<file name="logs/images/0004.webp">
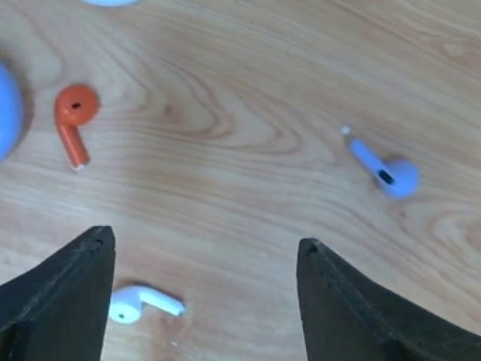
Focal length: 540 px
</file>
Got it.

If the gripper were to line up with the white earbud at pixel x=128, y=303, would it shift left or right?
For the white earbud at pixel x=128, y=303, it's left.
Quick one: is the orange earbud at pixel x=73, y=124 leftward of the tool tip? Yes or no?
yes
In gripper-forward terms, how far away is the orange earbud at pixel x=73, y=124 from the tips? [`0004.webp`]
About 0.07 meters along the axis.
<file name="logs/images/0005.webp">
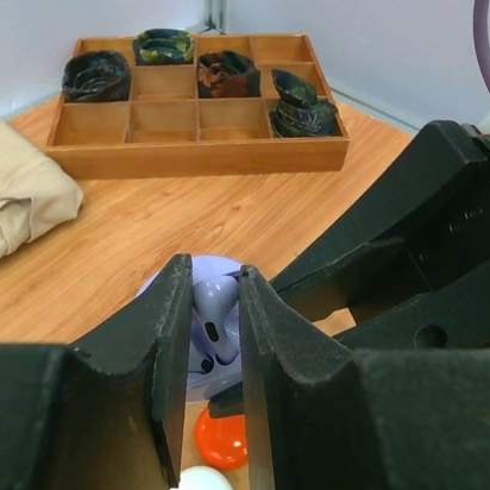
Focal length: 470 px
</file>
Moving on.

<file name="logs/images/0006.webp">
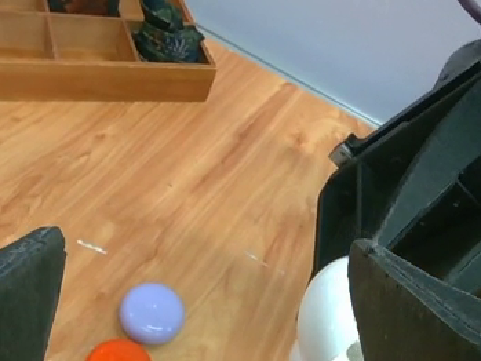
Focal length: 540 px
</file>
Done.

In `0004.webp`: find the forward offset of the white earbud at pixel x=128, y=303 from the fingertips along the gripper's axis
It's 0.02 meters.
